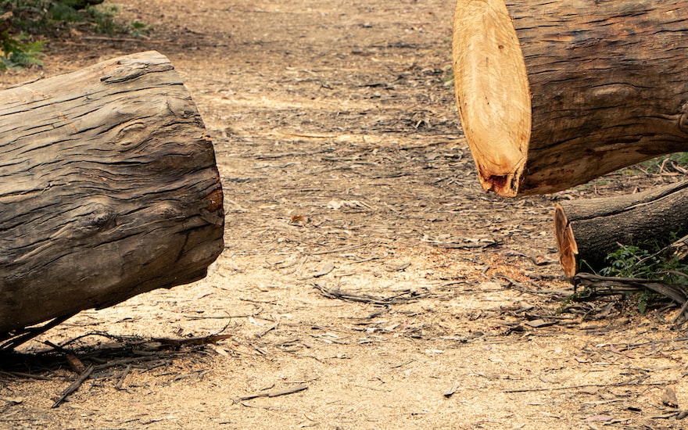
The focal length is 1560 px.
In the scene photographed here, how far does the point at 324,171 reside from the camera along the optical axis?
13.2 m

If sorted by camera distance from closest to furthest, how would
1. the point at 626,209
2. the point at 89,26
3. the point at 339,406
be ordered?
1. the point at 339,406
2. the point at 626,209
3. the point at 89,26

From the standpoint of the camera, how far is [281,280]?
30.3ft

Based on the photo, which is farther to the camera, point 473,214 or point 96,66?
point 473,214

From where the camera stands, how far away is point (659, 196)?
8352 millimetres

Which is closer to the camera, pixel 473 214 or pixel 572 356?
pixel 572 356

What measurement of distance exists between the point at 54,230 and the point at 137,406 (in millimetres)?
766

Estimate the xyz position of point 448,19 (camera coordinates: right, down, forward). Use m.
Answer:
(1.82, -3.41, 27.11)

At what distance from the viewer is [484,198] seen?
11.9m

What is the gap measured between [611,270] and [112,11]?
61.2 feet

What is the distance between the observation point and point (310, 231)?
425 inches

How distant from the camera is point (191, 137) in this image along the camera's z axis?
627cm

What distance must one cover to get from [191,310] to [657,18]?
10.7 feet

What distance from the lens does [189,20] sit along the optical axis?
86.1 ft

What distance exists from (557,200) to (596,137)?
5335 mm

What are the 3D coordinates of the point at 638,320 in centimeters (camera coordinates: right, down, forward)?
(145, 52, 769)

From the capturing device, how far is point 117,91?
6.30m

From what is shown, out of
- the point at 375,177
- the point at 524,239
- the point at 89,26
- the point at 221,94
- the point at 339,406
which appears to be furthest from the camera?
the point at 89,26

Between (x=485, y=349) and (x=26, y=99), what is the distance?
247 centimetres

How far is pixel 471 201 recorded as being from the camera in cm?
1179

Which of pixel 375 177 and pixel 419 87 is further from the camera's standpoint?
pixel 419 87

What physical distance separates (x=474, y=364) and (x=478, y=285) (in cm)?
199

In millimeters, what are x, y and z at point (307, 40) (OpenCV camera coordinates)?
(-563, -2707, 24125)
